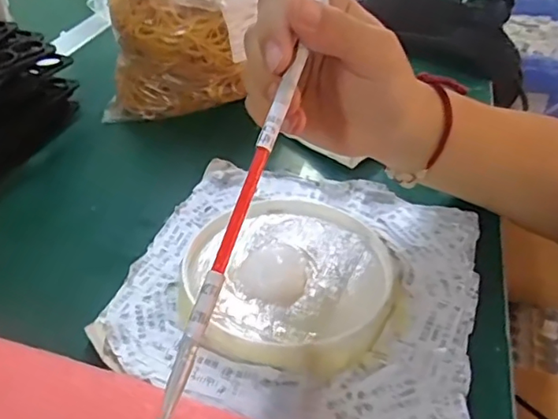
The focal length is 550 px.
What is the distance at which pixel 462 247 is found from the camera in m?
0.359

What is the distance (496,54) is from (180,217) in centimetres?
38.7

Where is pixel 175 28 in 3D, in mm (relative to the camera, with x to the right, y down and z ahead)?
(-84, -146, 439)

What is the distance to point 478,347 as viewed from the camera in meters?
0.302

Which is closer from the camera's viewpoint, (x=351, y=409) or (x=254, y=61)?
(x=254, y=61)

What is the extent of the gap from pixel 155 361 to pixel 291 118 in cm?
14.5

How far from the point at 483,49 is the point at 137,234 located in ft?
1.357

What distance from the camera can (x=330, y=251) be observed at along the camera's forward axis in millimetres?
339

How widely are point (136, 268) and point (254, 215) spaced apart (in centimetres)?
8.3

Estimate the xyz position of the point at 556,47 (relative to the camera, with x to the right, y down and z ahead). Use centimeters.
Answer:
(69.0, -40.5, 142.7)

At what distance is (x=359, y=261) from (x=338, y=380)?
78 millimetres

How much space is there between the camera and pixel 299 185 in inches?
16.16

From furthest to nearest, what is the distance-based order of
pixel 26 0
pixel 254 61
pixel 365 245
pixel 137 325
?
pixel 26 0 → pixel 365 245 → pixel 137 325 → pixel 254 61

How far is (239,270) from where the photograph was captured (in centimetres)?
32.1

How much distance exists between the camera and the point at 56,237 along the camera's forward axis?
36.9 centimetres

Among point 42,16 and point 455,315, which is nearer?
point 455,315

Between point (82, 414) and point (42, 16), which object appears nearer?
point (82, 414)

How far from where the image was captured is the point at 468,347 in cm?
30.2

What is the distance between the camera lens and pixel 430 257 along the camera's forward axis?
35.1 cm

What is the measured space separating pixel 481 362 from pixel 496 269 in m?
0.076

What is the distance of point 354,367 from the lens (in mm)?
288

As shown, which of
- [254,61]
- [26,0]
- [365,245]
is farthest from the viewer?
[26,0]

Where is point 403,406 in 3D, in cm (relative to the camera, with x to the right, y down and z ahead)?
(5.9, 9.4, 27.0)
